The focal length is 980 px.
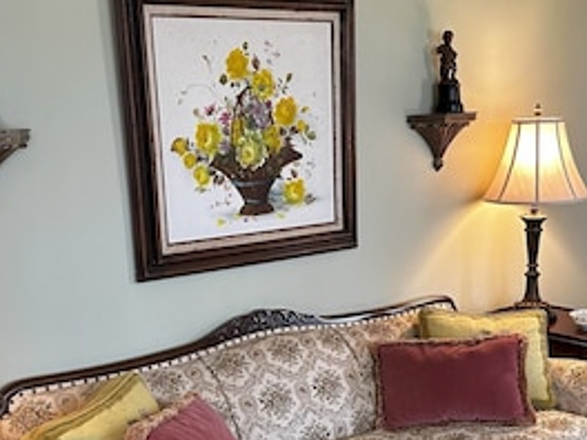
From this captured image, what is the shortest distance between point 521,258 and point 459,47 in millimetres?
1006

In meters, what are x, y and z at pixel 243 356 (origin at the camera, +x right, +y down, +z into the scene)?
(-0.16, 0.45, 3.22)

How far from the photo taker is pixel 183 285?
3306mm

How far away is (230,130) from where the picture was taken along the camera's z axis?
133 inches

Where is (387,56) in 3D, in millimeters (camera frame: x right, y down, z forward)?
(366, -619, 3799)

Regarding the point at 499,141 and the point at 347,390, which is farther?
the point at 499,141

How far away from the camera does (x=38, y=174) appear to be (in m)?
3.00

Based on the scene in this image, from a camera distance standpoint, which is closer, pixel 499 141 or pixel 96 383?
pixel 96 383

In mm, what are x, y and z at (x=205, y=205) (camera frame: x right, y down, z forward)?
(-291, -44, 3332)

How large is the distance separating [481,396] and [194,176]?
122 cm

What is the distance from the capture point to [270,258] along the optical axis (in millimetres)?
3493

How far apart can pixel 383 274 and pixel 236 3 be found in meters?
1.20

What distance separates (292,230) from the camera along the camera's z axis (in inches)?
140

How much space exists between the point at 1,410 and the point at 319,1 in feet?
5.72

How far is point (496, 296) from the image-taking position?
169 inches

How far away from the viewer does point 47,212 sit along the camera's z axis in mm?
3017

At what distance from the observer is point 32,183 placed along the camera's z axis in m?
2.99

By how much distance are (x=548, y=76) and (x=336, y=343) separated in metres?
1.73

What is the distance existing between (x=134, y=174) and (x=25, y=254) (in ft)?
1.40

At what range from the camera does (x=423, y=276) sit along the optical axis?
3999 mm

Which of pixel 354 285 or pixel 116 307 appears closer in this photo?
pixel 116 307
